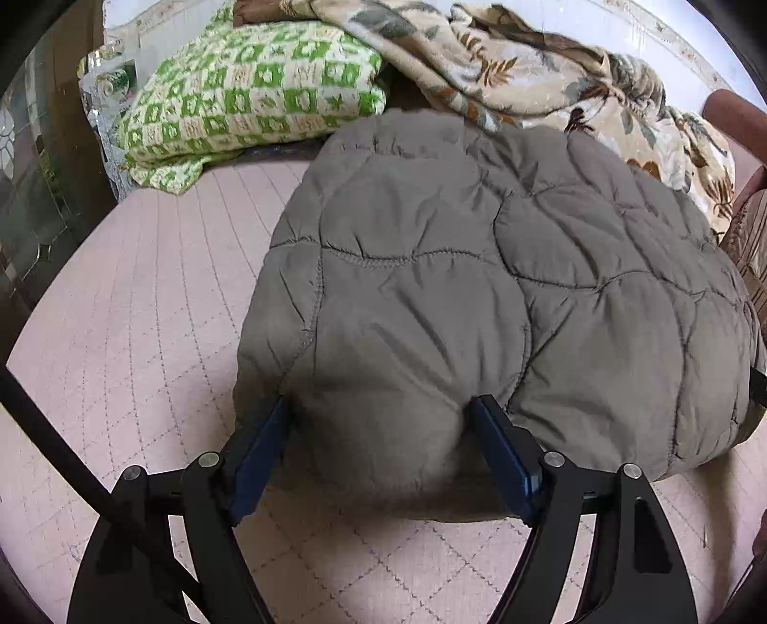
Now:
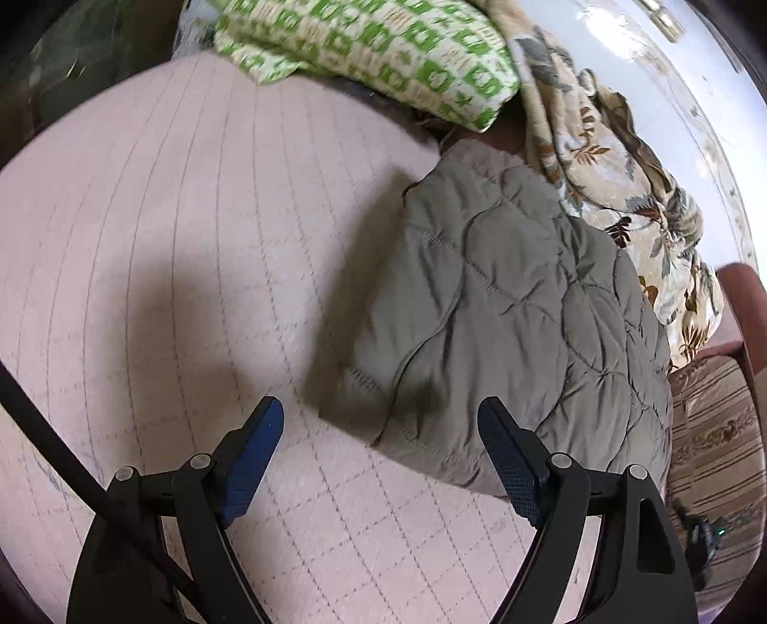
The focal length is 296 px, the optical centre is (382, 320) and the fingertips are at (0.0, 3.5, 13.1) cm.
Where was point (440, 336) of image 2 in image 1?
[309, 349]
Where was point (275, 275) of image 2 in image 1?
[206, 351]
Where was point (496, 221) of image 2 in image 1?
[355, 184]
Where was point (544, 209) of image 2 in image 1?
[437, 141]
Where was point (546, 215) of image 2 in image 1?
[444, 145]
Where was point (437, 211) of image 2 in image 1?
[294, 216]
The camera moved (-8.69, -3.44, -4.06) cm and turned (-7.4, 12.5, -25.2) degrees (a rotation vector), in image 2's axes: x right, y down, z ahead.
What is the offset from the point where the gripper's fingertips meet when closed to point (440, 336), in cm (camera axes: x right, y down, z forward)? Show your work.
Match in image 1: (309, 349)
Lens distortion: small
With the camera's turn undone = (309, 349) rotated by (7.4, -12.5, 25.2) degrees = (240, 261)
Parallax in x = 240 − 440 = -200 px
Pixels from centre = 240 − 382 = -142 px
Depth = (focal length × move right − pixels from centre × move ahead) ÷ parallax = (296 × (-8.69) − (-142) × (-4.06)) ÷ (-200) = (-2572.24 − 576.52) ÷ (-200) = -3148.76 ÷ (-200) = 15.7 cm
Right of the camera = (x − centre x) × depth ÷ focal length = (440 − 382) × 15.7 ÷ 296 = 3.1 cm
Down from the camera = (y − centre y) × depth ÷ focal length = (336 − 320) × 15.7 ÷ 296 = 0.8 cm
Offset = (right, down, depth) − fingertips = (3.1, 0.8, 15.7) − (0.0, 3.5, 13.1) = (3.1, -2.7, 2.6) cm
Between the fingers? no
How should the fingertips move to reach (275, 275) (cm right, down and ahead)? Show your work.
Match in image 1: (206, 351)
Lens distortion: too large to triangulate
Depth ≈ 20.0 cm
Right of the camera ≈ -7.6 cm
Down from the camera ≈ -3.2 cm
Offset = (right, down, depth) − fingertips = (-7.6, -3.2, 20.0) − (0.0, 3.5, 13.1) = (-7.6, -6.7, 6.9) cm
Between the fingers? no
